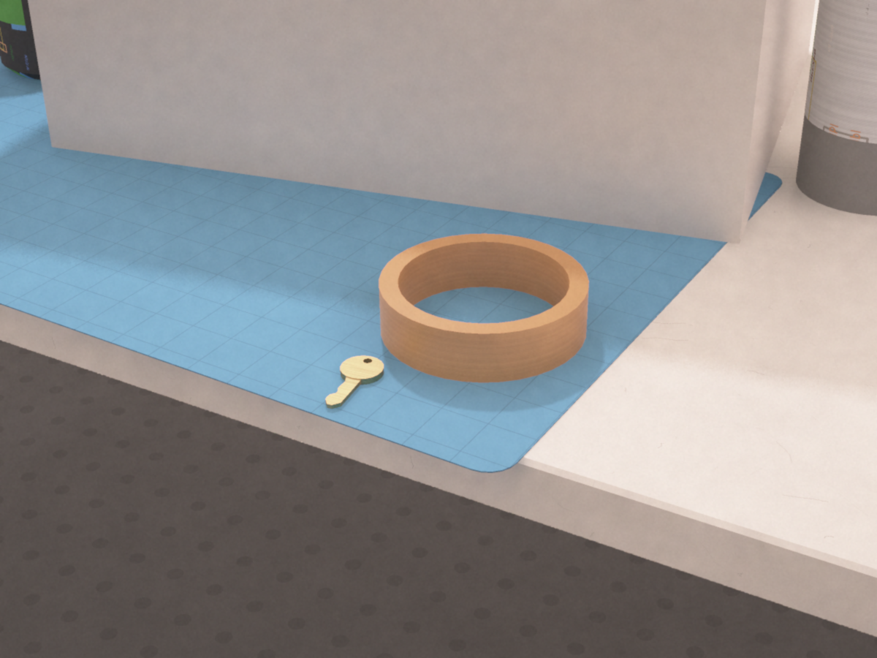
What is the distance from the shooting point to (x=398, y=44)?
2.306 feet

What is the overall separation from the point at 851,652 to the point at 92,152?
34.56 inches

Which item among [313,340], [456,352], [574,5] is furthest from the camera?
[574,5]

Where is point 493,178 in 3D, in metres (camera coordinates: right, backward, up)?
(0.029, -0.722, 0.079)

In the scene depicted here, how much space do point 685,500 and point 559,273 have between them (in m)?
0.149

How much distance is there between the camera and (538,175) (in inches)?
28.03

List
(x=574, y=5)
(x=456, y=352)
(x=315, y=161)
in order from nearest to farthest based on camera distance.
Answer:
(x=456, y=352)
(x=574, y=5)
(x=315, y=161)

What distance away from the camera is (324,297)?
0.649 meters

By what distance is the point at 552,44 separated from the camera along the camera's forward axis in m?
0.675

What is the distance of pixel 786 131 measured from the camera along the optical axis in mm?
821

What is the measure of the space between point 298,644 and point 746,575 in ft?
2.885

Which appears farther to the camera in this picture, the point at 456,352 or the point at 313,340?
the point at 313,340

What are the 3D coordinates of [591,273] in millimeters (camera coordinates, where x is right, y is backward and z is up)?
(74, -668, 27)

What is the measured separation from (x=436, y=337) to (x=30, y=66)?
0.449 meters

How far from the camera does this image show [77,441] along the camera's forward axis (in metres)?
1.621

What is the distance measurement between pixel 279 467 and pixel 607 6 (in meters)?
1.001

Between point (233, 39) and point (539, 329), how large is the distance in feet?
0.874

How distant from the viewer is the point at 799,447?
0.542 metres

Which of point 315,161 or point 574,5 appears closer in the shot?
point 574,5

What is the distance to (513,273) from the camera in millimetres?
649

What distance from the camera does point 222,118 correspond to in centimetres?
76.0

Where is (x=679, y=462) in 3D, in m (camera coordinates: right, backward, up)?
(0.093, -0.534, -0.052)
